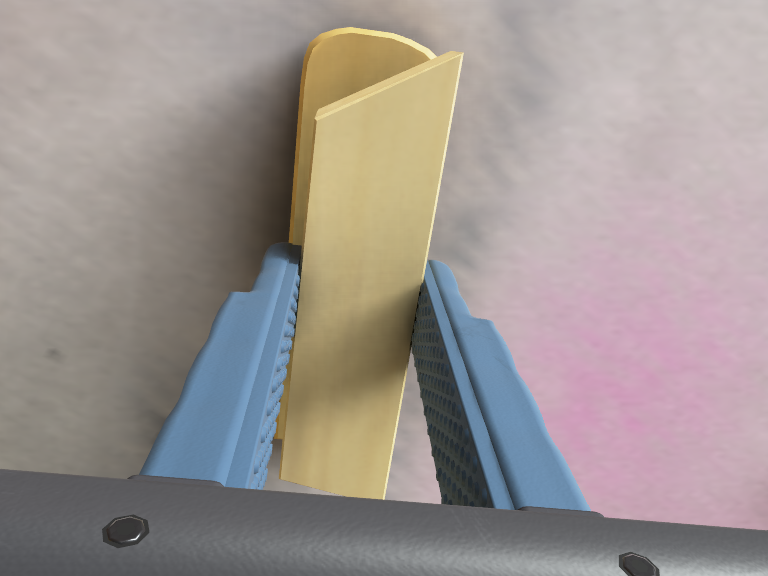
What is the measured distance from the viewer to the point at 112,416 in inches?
10.91

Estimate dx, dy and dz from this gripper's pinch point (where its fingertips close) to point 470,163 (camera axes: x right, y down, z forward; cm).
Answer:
(4.3, -4.8, 3.5)

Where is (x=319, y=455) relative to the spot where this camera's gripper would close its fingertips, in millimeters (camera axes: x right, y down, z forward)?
(-12, 57, 0)

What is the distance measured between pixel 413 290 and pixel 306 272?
0.032m

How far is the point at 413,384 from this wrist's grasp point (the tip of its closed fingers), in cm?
8.6

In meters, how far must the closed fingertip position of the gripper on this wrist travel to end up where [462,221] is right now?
0.065

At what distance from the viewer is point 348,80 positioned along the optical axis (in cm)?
20.5

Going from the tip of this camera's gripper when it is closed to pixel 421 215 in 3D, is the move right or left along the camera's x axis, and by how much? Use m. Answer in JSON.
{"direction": "right", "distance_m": 0.020}

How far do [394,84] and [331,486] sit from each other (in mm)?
132

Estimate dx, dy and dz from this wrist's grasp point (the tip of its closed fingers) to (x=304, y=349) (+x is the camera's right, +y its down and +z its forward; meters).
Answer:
(-0.015, 0.020, -0.015)

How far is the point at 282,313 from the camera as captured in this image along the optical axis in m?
0.151

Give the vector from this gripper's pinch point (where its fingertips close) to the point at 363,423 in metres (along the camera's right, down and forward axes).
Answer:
(0.002, 0.045, -0.004)

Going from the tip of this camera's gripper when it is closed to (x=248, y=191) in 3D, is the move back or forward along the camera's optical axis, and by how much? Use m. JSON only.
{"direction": "forward", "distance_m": 0.035}

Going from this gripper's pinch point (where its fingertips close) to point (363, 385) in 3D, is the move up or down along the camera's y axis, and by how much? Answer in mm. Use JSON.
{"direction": "down", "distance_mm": 32}

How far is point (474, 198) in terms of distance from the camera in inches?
9.77

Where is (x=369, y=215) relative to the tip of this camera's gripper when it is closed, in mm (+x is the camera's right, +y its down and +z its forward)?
(5, -20, -30)

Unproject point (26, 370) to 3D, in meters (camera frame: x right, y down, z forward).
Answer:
(-0.153, 0.035, 0.267)

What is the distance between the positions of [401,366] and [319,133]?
2.99 inches

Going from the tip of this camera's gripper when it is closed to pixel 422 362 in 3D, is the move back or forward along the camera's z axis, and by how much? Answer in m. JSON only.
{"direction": "back", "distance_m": 0.036}

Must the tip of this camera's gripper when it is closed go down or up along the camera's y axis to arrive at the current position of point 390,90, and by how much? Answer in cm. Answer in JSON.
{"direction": "up", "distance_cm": 5.2}
